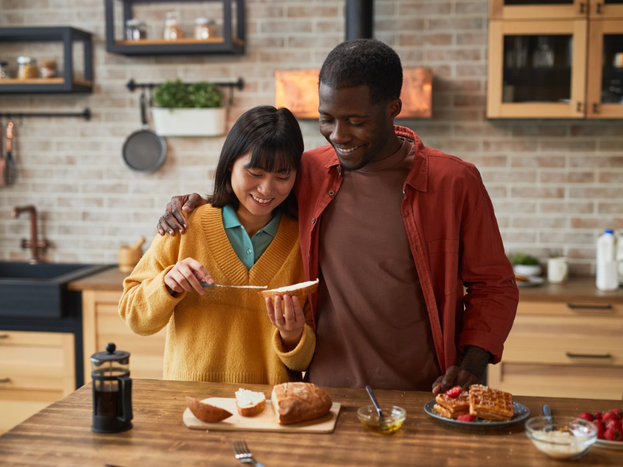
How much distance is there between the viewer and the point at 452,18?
11.9 feet

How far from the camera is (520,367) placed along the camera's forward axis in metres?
3.22

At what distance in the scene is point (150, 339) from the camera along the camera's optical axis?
3.39 m

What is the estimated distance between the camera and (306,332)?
183 centimetres

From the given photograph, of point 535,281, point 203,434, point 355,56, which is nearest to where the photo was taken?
point 203,434

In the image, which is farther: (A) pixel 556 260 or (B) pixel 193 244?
(A) pixel 556 260

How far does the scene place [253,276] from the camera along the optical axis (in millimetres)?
1919

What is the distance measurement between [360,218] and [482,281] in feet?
1.23

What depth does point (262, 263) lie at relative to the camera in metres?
1.94

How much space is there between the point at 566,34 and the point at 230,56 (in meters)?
1.71

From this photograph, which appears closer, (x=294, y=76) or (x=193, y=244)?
(x=193, y=244)

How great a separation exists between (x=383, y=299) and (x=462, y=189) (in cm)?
37

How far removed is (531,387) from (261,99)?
6.56 feet

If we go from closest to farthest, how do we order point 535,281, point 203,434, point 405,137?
point 203,434 → point 405,137 → point 535,281

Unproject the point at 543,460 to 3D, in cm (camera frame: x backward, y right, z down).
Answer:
(-137, 45, 44)

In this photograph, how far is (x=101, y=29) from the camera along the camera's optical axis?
3.87 m

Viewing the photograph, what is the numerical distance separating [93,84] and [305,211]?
93.9 inches

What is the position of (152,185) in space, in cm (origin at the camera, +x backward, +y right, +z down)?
(-392, -88, -27)

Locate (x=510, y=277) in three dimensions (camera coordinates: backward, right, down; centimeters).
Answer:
(-193, 54, 12)

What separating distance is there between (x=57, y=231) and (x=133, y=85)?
0.94 m

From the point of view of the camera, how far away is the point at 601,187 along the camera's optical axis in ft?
11.9

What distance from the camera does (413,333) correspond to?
1.90 metres

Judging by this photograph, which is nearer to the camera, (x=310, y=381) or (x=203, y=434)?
(x=203, y=434)
